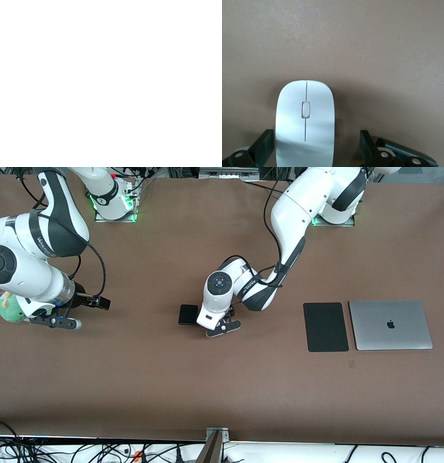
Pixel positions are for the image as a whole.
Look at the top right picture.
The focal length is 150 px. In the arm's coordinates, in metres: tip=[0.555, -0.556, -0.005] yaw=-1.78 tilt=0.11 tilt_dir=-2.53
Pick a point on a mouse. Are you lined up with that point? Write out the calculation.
Mouse: pixel (305, 123)
Where the gripper would land: (317, 133)
Gap right in the image ~ -0.012 m
Gap up in the image ~ 0.021 m
Image right, in the arm's axes = (cos(yaw), sin(yaw)) = (cos(-1.78), sin(-1.78)) = (-0.208, -0.978)
Image up, in the arm's axes = (-sin(yaw), cos(yaw)) = (0.978, -0.208)
Move = gap right * image right + gap up * image up = -0.012 * (-0.208, -0.978) + 0.021 * (0.978, -0.208) = (0.023, 0.007) m
Goal = tip + move = (0.555, -0.556) + (0.023, 0.007) = (0.578, -0.549) m
Length of the move = sqrt(0.023**2 + 0.007**2) = 0.024 m
Lined up (within 0.02 m)? 0.024 >= 0.02, so no
